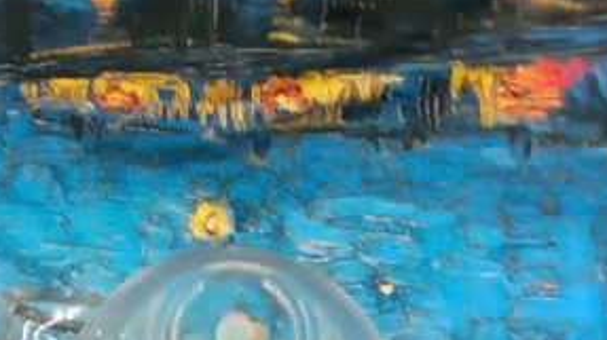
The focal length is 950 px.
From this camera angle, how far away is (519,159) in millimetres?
592

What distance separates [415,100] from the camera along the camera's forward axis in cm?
58.5

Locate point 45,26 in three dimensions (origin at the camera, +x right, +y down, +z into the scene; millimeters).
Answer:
(-156, -87, 567)

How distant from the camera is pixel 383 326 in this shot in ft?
1.947

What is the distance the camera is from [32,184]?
57.2cm

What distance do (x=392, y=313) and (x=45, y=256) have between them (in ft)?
0.705

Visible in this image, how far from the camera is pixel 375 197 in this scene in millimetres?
588

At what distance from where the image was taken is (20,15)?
566 millimetres

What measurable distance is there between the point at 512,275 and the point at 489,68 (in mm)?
127

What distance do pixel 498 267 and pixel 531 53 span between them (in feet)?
0.431

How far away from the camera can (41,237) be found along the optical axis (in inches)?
22.63

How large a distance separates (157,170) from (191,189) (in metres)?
0.024

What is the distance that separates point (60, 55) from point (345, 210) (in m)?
0.198

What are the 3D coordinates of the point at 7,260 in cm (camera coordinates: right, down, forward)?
(-18.0, 5.6, 57.4)

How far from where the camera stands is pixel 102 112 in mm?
573

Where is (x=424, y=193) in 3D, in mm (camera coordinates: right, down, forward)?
(73, 14, 590)

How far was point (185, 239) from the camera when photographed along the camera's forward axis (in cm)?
58.1

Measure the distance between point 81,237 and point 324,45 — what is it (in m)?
0.189
